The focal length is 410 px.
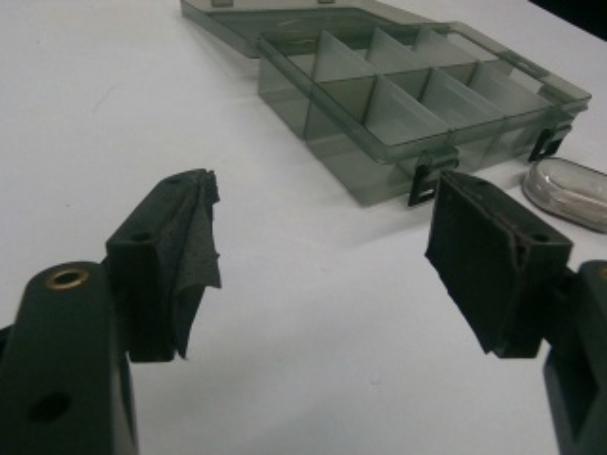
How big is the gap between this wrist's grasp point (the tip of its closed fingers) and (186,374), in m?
0.081

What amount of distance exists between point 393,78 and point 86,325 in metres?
0.241

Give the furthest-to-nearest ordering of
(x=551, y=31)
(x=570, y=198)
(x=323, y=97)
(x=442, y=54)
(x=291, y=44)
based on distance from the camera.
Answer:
(x=551, y=31), (x=442, y=54), (x=291, y=44), (x=570, y=198), (x=323, y=97)

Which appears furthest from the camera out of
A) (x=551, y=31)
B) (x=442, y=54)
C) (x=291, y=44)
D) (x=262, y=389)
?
(x=551, y=31)

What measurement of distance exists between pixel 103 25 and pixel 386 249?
28.2 centimetres

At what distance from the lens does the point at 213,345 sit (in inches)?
6.05

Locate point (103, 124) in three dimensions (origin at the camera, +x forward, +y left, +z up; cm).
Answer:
(23.3, 11.4, 5.9)

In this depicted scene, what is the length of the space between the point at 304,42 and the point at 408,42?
0.101 meters

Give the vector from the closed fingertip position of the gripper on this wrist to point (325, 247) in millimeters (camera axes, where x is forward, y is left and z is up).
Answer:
(91, -6, -14)

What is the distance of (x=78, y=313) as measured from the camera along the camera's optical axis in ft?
0.208

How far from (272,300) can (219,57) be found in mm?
221

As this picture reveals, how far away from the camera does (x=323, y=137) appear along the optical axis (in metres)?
0.234

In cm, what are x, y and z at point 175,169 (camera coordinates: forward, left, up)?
(21.8, 6.8, 3.1)

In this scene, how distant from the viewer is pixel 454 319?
18.3 cm

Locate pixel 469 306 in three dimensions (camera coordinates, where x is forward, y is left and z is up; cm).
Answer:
(9.2, -3.7, -1.8)

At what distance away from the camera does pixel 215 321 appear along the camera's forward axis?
0.161m

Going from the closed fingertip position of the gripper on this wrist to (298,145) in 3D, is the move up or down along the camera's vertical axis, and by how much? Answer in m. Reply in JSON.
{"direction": "up", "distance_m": 0.046}

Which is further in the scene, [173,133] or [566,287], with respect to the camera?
[173,133]

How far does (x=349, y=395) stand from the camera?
150mm

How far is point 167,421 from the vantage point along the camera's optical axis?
13.2 centimetres

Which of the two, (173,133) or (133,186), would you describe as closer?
(133,186)

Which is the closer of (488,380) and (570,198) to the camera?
(488,380)

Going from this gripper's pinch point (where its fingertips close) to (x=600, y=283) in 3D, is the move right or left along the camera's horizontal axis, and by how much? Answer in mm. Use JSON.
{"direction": "right", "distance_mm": 46}

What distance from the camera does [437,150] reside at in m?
0.214

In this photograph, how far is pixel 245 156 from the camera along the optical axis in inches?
9.30

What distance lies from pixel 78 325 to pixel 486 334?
0.252 feet
